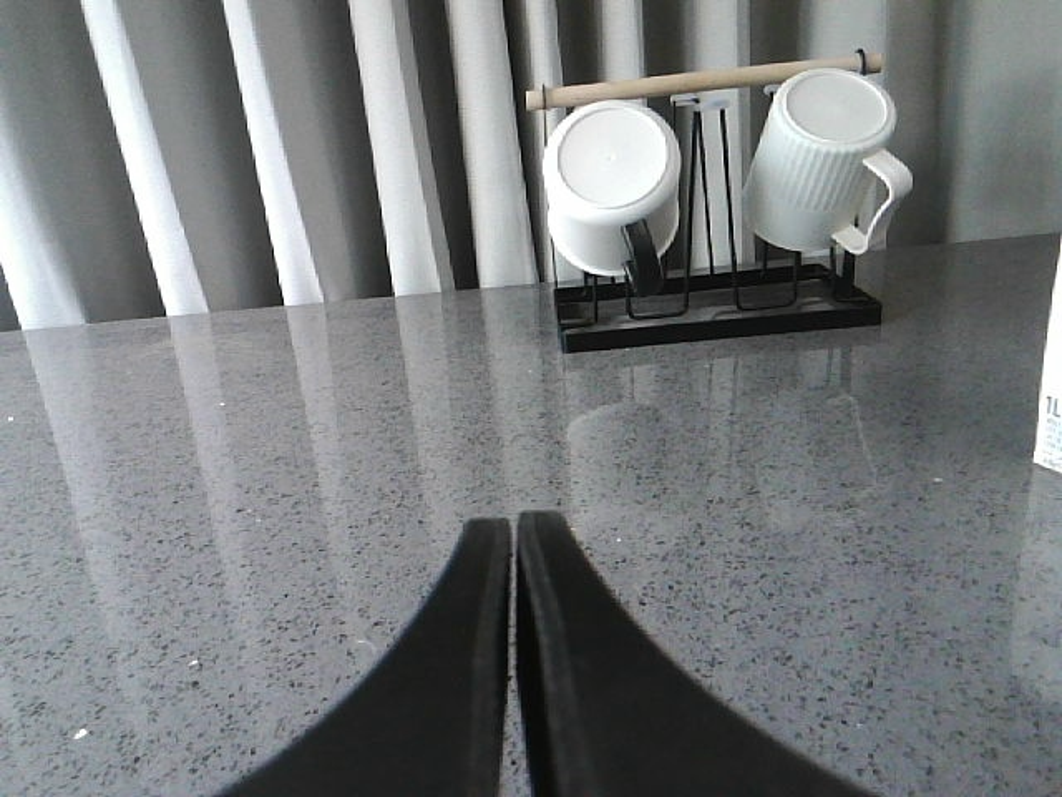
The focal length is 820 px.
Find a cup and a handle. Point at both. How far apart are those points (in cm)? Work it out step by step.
Cup: pixel (820, 156), depth ≈ 50.3 cm
Handle: pixel (890, 170), depth ≈ 49.7 cm
Difference in the image plane ≈ 4.1 cm
Depth difference = 50.3 - 49.7 = 0.6 cm
Distance = sqrt(difference in the image plane^2 + depth difference^2) = sqrt(4.1^2 + 0.6^2) = 4.1 cm
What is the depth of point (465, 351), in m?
0.59
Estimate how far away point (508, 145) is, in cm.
71.9
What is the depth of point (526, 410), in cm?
48.3
